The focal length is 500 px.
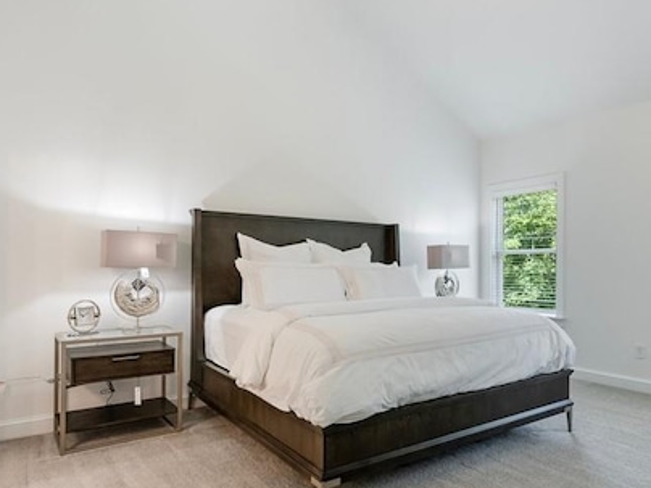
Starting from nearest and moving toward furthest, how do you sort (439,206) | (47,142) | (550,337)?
(550,337)
(47,142)
(439,206)

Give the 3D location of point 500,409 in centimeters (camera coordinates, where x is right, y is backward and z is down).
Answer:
(103, -278, 98)

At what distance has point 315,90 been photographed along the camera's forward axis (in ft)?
16.0

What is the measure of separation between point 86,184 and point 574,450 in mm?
3745

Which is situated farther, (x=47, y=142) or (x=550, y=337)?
(x=47, y=142)

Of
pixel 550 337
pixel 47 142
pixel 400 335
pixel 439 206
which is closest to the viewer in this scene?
pixel 400 335

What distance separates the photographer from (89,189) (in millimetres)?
3855

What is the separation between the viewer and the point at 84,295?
3.79 m

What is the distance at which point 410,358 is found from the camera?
2447 mm

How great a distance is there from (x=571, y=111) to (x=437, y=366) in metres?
3.56

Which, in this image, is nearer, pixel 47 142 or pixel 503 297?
pixel 47 142

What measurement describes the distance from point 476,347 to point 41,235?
2.98m

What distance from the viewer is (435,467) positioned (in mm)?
2664

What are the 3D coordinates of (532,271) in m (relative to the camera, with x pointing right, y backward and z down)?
(2.31, -5.27, 0.30)

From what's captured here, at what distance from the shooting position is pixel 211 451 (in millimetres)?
3122

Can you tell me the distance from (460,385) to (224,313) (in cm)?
179

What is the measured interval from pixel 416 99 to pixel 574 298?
2745 mm

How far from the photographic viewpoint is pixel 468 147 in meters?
5.88

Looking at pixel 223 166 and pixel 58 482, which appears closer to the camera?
pixel 58 482

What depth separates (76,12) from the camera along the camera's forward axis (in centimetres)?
387

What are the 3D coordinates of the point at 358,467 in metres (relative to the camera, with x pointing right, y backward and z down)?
(0.16, -2.29, 1.05)

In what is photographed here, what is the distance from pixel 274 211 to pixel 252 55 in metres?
1.36

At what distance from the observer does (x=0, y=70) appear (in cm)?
362
